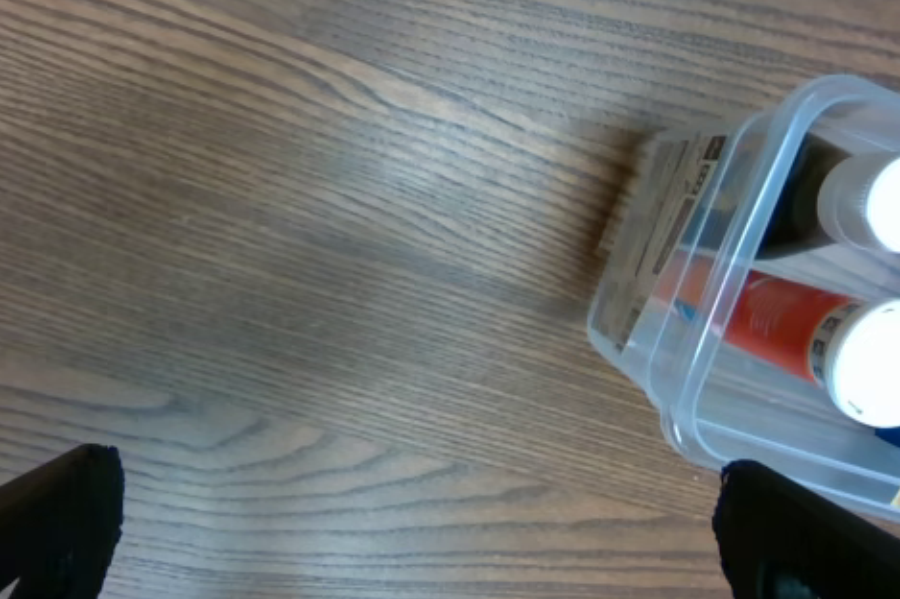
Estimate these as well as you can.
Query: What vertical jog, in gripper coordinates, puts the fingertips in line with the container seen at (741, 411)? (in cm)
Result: Down by 13.6 cm.
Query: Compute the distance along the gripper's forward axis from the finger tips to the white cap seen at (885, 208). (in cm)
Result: Around 9.7 cm.
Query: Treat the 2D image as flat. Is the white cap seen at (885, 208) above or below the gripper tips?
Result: Above.
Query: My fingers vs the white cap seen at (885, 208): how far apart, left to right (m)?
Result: Right by 0.137 m.
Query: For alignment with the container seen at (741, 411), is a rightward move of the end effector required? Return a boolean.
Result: True
